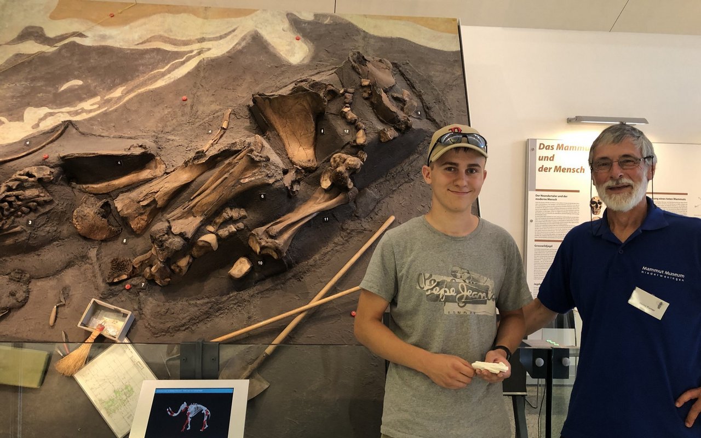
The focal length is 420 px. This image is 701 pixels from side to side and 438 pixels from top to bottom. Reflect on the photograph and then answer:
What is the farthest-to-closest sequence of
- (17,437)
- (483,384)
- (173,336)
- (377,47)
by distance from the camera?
(377,47), (173,336), (17,437), (483,384)

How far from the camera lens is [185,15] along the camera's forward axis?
3.63 m

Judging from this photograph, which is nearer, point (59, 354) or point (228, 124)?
point (59, 354)

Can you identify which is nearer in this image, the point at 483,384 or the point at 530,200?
the point at 483,384

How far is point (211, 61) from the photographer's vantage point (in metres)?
3.52

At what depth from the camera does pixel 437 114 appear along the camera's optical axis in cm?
349

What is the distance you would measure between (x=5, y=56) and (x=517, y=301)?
439cm

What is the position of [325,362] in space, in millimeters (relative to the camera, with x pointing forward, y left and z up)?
(1689, 100, -578)

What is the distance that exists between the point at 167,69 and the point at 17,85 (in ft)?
4.07

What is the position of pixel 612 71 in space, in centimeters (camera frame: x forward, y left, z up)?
(368, -229, 129)

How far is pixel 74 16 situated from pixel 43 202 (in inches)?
66.2

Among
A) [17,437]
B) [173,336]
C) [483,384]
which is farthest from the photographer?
[173,336]

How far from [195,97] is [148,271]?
1451 millimetres

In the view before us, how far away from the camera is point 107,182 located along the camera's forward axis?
328 cm

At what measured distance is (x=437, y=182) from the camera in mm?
1464

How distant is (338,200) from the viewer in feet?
10.5

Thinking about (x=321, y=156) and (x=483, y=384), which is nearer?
(x=483, y=384)

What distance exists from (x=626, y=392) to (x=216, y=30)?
12.2ft

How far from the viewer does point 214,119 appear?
11.1ft

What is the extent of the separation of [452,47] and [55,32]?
3.39 meters

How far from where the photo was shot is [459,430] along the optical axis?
1282mm

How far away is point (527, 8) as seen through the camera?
12.0 feet

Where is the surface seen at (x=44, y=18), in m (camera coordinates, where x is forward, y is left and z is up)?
(3.61, 2.63, 1.72)
